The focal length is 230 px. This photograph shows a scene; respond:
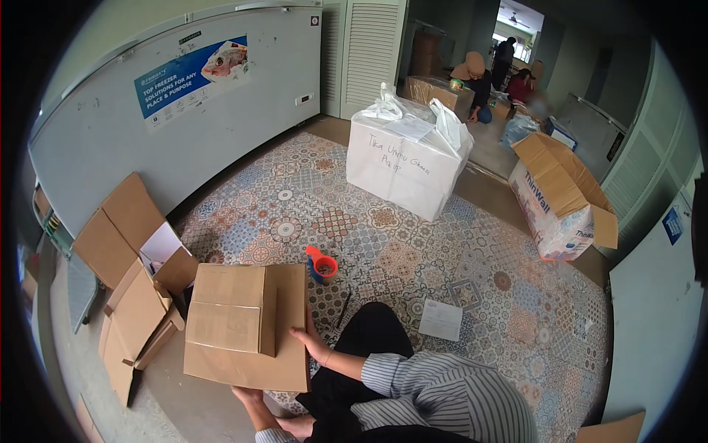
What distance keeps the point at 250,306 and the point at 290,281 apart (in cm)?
14.5

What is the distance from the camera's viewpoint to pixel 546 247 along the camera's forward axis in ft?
2.928

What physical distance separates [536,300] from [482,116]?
1.924 metres

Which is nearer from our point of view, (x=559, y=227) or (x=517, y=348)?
(x=517, y=348)

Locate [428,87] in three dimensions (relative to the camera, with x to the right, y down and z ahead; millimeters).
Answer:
(474, -1082, 1425)

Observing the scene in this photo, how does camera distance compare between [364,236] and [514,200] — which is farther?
[514,200]

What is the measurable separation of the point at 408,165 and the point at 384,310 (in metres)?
0.561

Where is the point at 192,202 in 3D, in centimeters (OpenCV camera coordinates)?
(-89.7, -14.8, 92.2)

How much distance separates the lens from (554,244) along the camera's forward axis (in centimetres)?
83.4

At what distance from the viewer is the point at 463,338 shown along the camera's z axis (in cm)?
68.1

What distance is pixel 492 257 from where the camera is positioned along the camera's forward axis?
3.010ft

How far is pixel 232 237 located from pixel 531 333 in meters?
1.335

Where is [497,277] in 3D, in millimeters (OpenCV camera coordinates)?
(568, 203, 847)

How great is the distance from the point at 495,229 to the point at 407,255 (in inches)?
21.09

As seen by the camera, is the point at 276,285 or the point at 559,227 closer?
the point at 276,285

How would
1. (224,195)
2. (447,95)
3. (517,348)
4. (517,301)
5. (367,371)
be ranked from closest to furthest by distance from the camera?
1. (367,371)
2. (517,348)
3. (517,301)
4. (224,195)
5. (447,95)

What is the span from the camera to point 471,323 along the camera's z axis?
71.6 cm

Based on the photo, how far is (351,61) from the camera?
1.212 metres

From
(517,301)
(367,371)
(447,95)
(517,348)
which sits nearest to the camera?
(367,371)

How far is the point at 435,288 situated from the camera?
0.806 metres

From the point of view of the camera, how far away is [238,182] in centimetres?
106.8

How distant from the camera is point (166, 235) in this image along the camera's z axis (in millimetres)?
618

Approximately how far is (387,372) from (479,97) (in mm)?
2388
